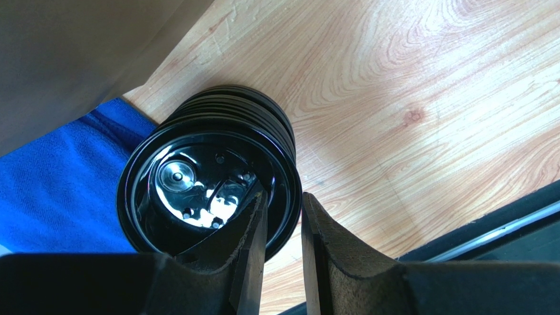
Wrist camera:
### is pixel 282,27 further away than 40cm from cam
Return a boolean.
False

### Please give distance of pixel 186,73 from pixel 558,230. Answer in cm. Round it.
Just about 34cm.

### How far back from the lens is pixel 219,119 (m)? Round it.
Around 0.15m.

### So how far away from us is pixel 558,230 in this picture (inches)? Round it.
10in from the camera.

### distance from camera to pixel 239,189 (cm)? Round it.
16cm.

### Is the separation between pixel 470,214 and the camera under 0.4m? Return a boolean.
True

